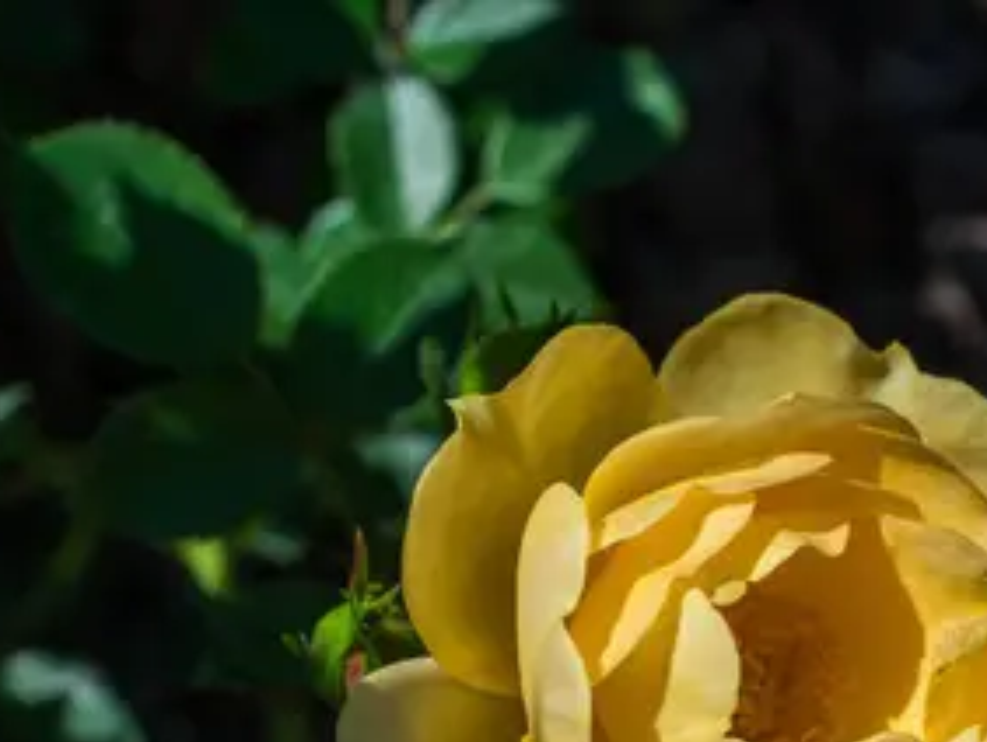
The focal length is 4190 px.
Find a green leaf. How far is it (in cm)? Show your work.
Pixel: (134, 243)
Edge pixels: (26, 145), (250, 348)
Apparent size = sqrt((250 - 26)^2 + (348 - 145)^2) = 302 px
Actual size: about 3.7 cm
Distance from the camera = focal length * actual size / apparent size = 4190 * 3.7 / 302 = 51.3 cm
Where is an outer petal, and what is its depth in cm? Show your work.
Pixel: (509, 488)
Edge pixels: (428, 649), (603, 327)
Apparent size = sqrt((603 - 428)^2 + (649 - 327)^2) = 366 px
Actual size: about 4.0 cm
Distance from the camera = focal length * actual size / apparent size = 4190 * 4.0 / 366 = 45.8 cm
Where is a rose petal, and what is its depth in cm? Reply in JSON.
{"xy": [841, 369], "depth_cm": 47.2}
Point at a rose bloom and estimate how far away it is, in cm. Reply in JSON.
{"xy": [733, 701], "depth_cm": 44.5}
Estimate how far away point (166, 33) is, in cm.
74.1
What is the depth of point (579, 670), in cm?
43.8
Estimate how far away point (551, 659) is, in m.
0.440
